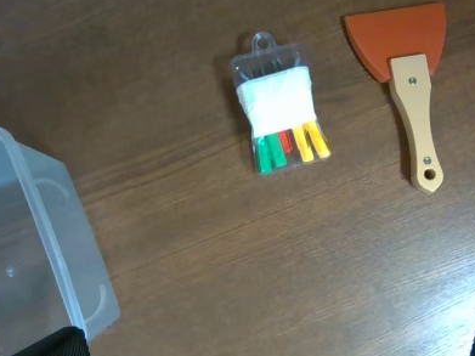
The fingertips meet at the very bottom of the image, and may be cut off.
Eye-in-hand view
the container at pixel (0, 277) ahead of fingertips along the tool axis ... 9.4in
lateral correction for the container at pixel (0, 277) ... Left
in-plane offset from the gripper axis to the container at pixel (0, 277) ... Left 10.4in / down 5.9in
